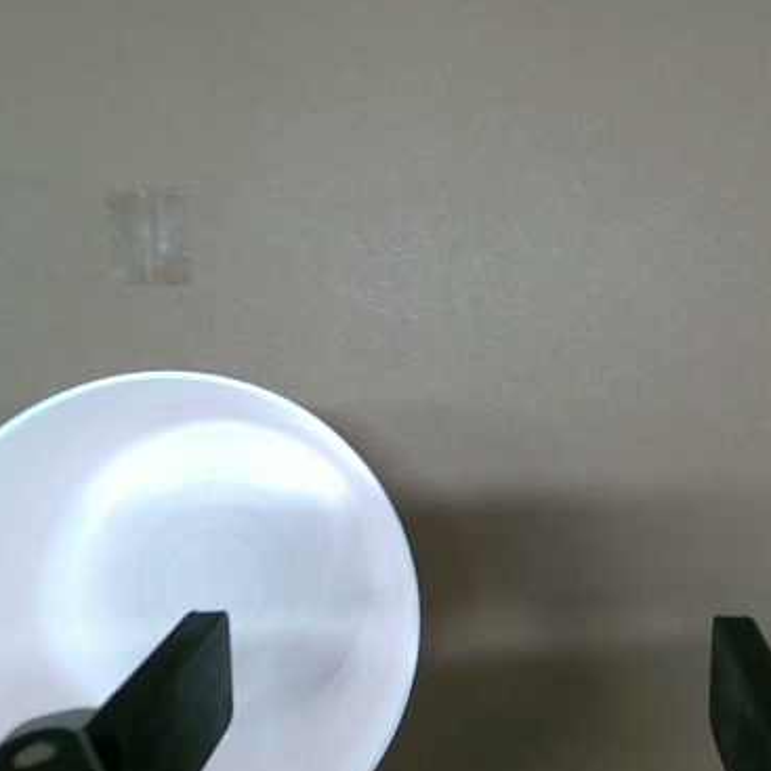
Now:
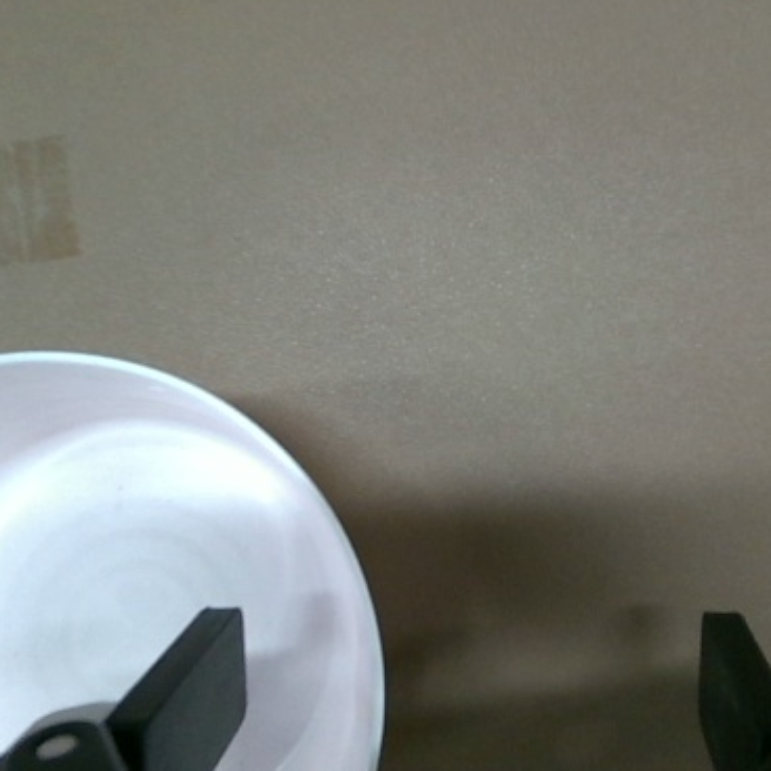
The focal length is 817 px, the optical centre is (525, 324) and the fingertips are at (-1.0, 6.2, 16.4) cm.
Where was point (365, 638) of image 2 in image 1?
[403, 600]
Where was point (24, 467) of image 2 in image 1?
[135, 450]
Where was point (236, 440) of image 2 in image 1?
[306, 440]
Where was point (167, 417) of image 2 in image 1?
[253, 418]
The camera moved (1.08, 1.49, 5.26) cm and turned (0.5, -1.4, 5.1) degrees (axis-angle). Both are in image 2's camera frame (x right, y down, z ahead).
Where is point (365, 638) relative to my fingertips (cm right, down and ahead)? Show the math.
Match in image 1: (403, 600)
Lens distortion: small
Without the rotation = (403, 600) rotated by (-0.5, 1.4, -5.1) degrees = (448, 616)
Parallax in x = 448 - 365 = 83 px
Pixels from centre = 448 - 525 = -77 px
Depth = (focal length · move right - pixels from centre · move ahead) / parallax = (817 · 1.08 - (-77) · 5.26) / 83 = (882.36 - (-405.02)) / 83 = 1287.38 / 83 = 15.5 cm
Right of the camera = (x - centre x) · depth / focal length = (365 - 525) · 15.5 / 817 = -3.0 cm
Down from the camera = (y - centre y) · depth / focal length = (638 - 324) · 15.5 / 817 = 6.0 cm
Offset = (right, down, depth) - fingertips = (-3.0, 6.0, 15.5) - (-1.0, 6.2, 16.4) = (-2.0, -0.2, -0.9) cm
Would closing now pinch that exact spot? maybe
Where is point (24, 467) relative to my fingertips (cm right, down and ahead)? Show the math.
Match in image 1: (135, 450)
Lens distortion: small
Without the rotation = (135, 450) rotated by (-0.5, 1.4, -5.1) degrees = (171, 489)
Parallax in x = 171 - 24 = 147 px
Pixels from centre = 171 - 525 = -354 px
Depth = (focal length · move right - pixels from centre · move ahead) / parallax = (817 · 1.08 - (-354) · 5.26) / 147 = (882.36 - (-1862.04)) / 147 = 2744.4 / 147 = 18.7 cm
Right of the camera = (x - centre x) · depth / focal length = (24 - 525) · 18.7 / 817 = -11.5 cm
Down from the camera = (y - centre y) · depth / focal length = (467 - 324) · 18.7 / 817 = 3.3 cm
Offset = (right, down, depth) - fingertips = (-11.5, 3.3, 18.7) - (-1.0, 6.2, 16.4) = (-10.5, -2.9, 2.3) cm
Would closing now pinch that exact spot? no
